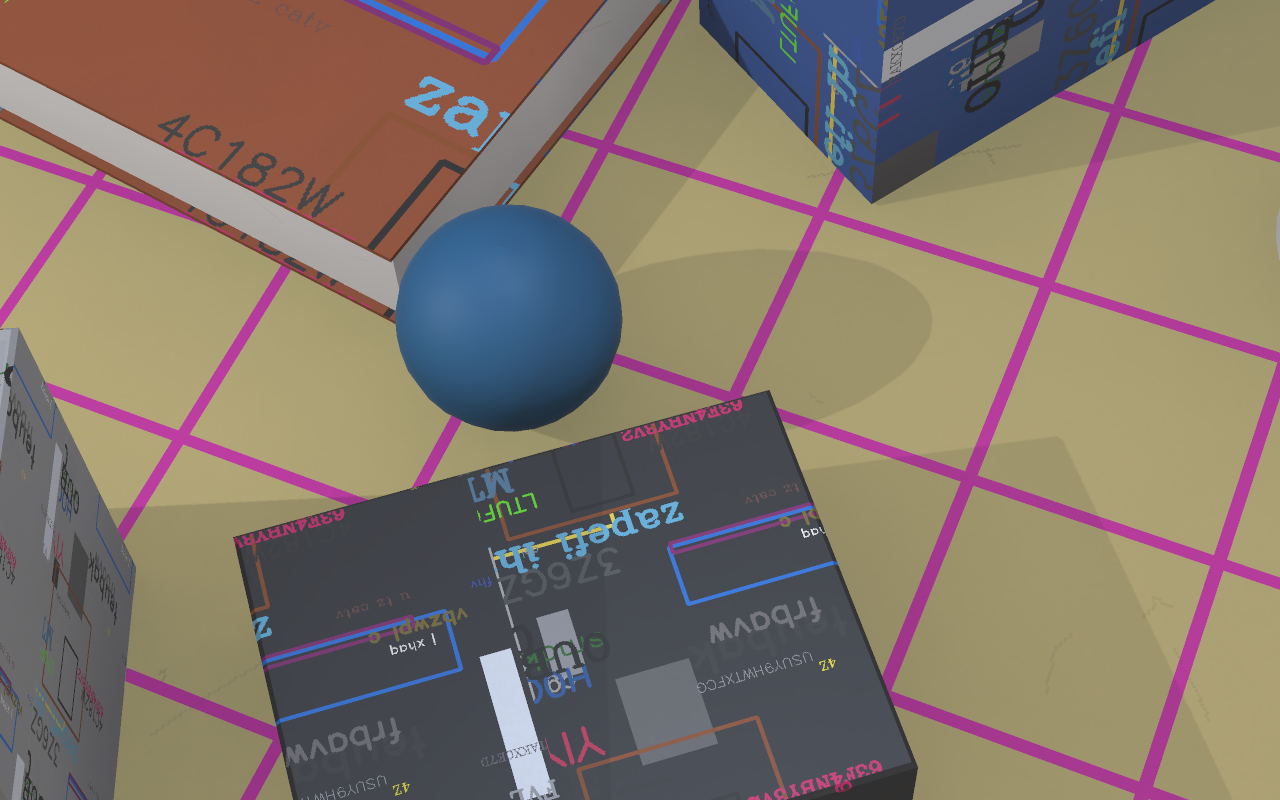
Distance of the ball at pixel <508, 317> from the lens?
37.2 cm from the camera.

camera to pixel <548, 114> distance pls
It's about 43.2 cm away.

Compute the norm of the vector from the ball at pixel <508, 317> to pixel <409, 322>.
Just about 2.0 cm.

